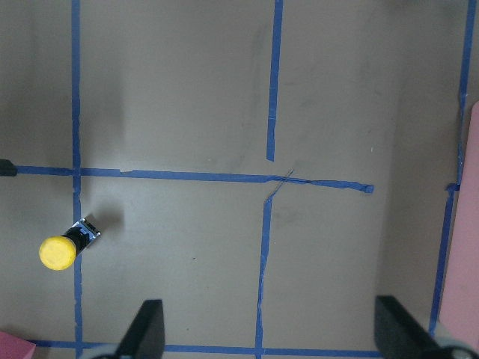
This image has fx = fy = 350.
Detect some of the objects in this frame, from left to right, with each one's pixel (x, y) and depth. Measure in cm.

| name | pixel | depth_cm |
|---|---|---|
| black bottle with yellow cap | [56, 253] | 36.2 |
| black plastic part | [81, 240] | 40.4 |

